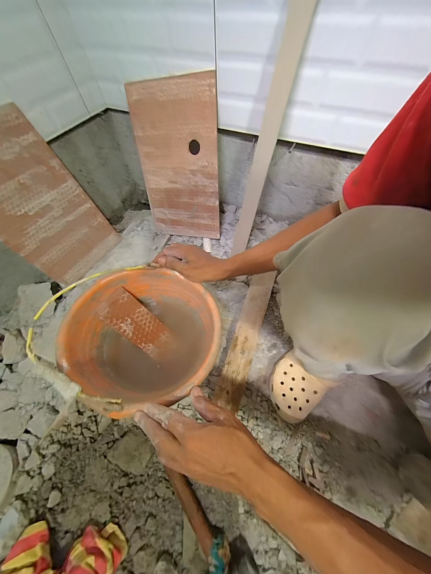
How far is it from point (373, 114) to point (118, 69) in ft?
2.156

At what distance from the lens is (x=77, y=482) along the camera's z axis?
404mm

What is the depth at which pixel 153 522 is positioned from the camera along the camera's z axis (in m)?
0.386

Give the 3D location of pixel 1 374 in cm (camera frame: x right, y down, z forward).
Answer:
(-56.2, 22.9, 53.0)

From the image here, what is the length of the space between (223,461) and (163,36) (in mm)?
778

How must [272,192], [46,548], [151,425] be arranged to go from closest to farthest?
1. [151,425]
2. [46,548]
3. [272,192]

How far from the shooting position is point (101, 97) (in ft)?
2.098

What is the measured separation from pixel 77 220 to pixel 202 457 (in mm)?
698

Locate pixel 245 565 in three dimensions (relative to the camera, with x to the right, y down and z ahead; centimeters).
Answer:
(5.0, 46.1, 33.3)

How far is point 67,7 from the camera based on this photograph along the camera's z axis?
0.489 meters

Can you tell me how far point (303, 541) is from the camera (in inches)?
7.36

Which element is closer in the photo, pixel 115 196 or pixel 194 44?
pixel 194 44

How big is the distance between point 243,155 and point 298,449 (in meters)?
0.769

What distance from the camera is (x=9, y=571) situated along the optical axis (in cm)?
32.5

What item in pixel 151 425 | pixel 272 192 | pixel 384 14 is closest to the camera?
pixel 151 425

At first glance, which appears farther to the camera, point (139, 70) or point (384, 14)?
point (139, 70)

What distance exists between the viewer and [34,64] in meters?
0.491

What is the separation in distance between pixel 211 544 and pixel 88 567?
195 mm

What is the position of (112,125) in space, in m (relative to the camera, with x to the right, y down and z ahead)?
(-0.362, -0.569, 0.709)

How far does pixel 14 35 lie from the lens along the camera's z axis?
0.444 metres

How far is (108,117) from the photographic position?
687mm

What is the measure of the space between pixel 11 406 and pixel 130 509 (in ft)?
1.268
